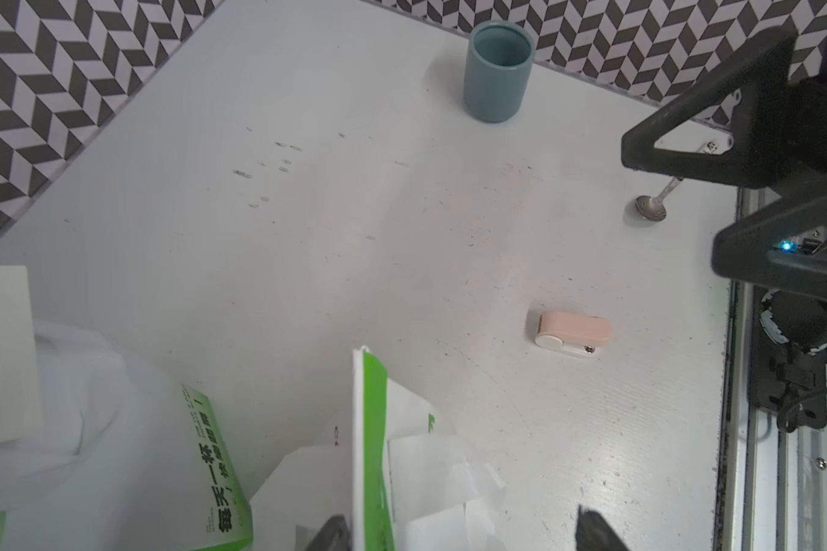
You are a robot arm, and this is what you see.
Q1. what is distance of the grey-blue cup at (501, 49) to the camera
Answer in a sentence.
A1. From where the picture was taken, the grey-blue cup at (501, 49) is about 47.8 cm away.

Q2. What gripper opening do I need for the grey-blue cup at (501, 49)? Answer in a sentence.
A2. The real-world width of the grey-blue cup at (501, 49) is close to 7.0 cm.

